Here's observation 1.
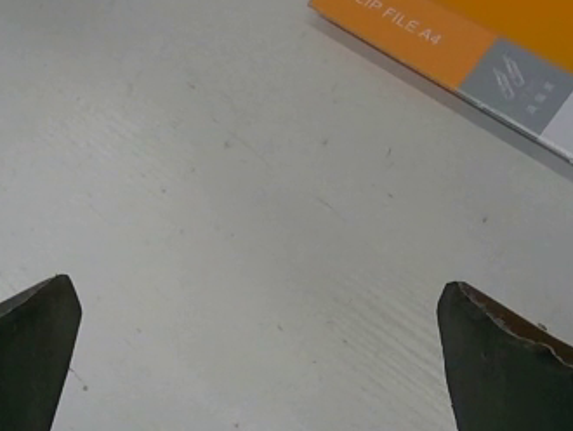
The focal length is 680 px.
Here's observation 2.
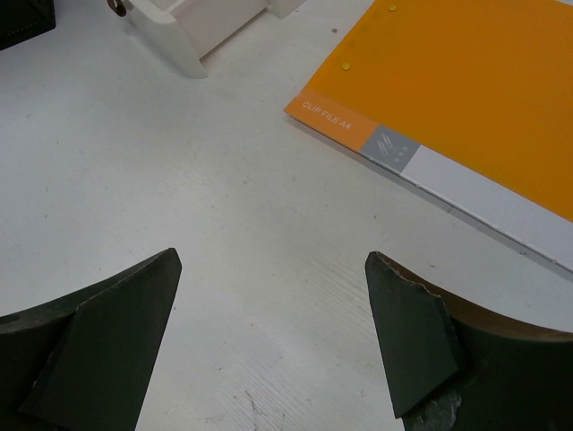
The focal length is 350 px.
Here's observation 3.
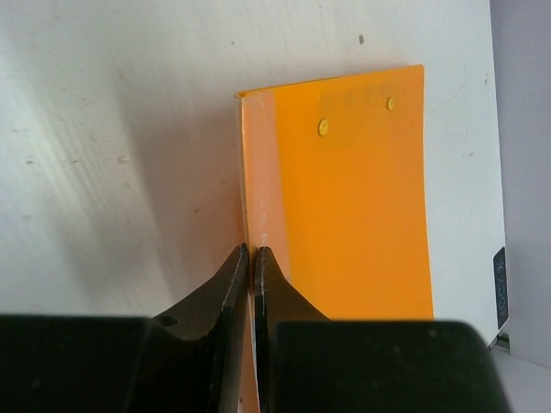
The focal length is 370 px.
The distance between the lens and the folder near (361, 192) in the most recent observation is 10.9 inches.
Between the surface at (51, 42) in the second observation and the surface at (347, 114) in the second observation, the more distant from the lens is the surface at (51, 42) in the second observation.
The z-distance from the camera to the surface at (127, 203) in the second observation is 14.0 inches.
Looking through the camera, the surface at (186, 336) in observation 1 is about 12.0 inches away.
